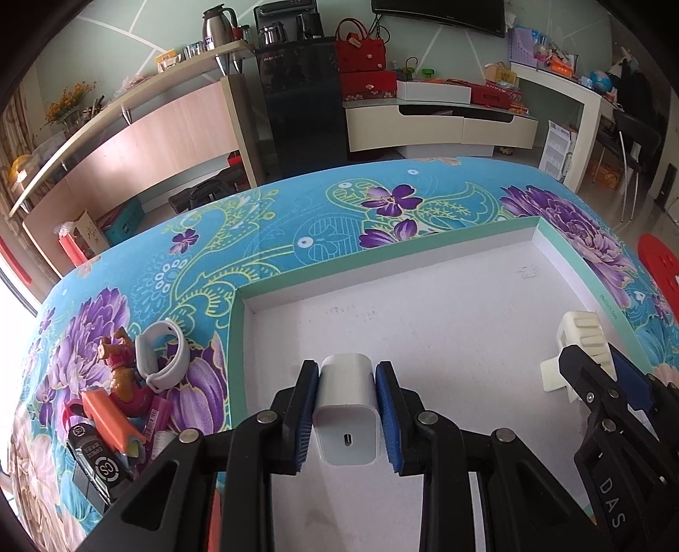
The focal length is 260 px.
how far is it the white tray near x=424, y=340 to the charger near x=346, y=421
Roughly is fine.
They're about 9 cm apart.
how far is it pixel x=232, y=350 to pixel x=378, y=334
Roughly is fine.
They're about 10 cm apart.
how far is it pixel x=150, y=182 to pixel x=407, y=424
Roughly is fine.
They're about 159 cm apart.
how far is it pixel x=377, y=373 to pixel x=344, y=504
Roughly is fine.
They're about 8 cm apart.
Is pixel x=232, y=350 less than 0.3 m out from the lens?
Yes.
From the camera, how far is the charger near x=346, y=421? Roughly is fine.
It's about 10 cm away.
